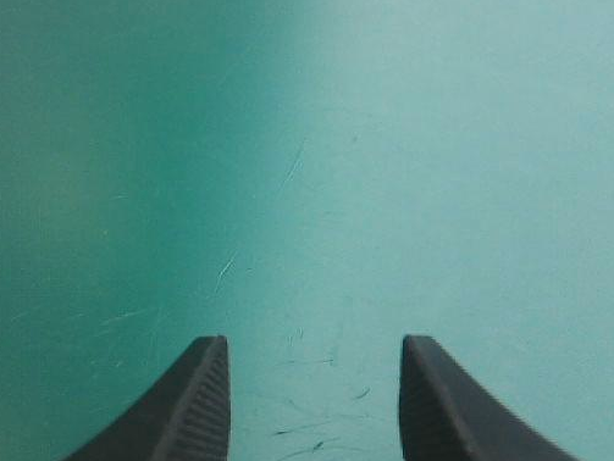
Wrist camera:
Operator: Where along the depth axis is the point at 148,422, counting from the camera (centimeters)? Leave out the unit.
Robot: 8.6
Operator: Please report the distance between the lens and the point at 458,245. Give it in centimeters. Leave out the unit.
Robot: 33.8
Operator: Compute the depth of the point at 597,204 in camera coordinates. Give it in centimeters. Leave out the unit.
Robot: 34.4
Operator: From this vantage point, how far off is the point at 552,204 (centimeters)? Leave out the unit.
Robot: 34.6
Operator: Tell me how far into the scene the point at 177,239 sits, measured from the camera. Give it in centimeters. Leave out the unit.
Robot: 35.0
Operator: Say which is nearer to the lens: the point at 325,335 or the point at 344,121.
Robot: point at 325,335
